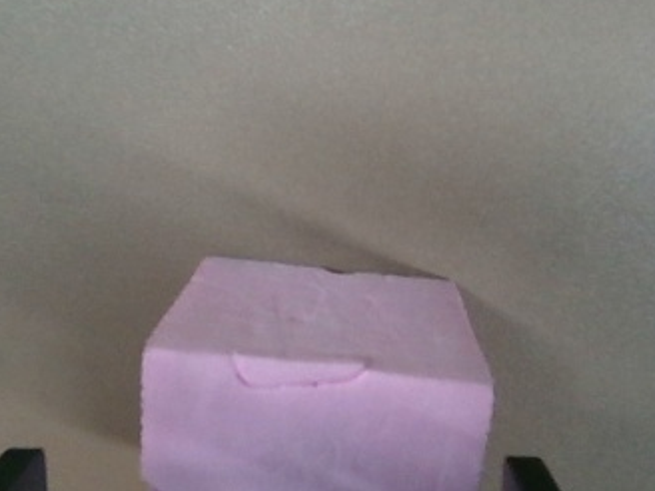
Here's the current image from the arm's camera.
The picture puts the surface at column 126, row 20 at a depth of 18.0 centimetres.
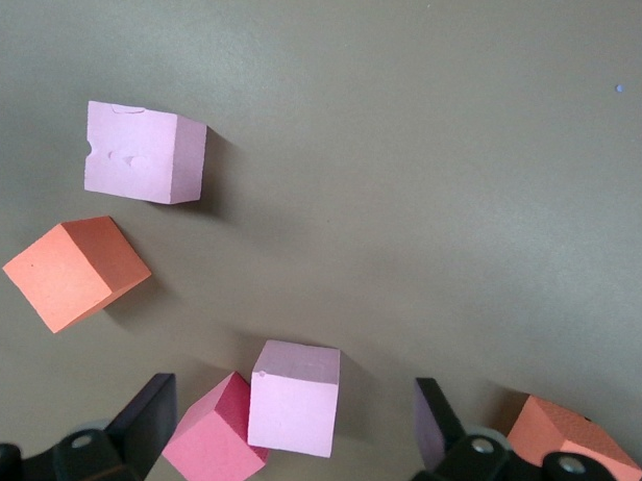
The picture puts the surface at column 509, row 463 at a depth of 9.9 centimetres.
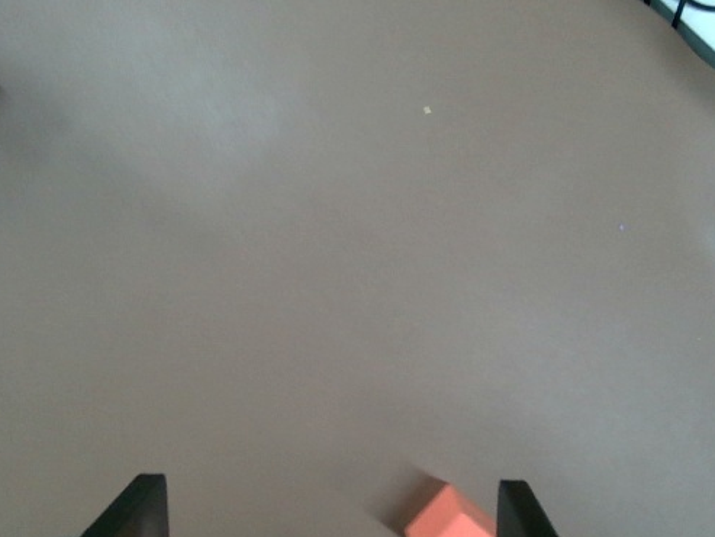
The picture puts the surface at column 34, row 257 at a depth of 49.0 centimetres.
